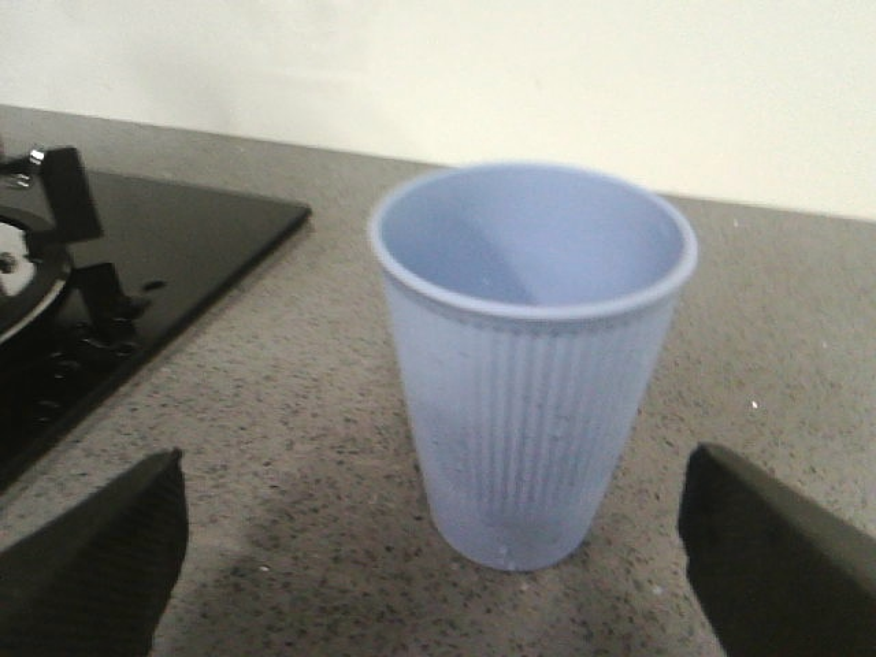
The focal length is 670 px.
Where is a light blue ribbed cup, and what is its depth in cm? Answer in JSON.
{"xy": [529, 370], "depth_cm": 15.2}
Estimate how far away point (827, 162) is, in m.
0.401
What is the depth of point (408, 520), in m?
0.227
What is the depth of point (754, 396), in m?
0.281
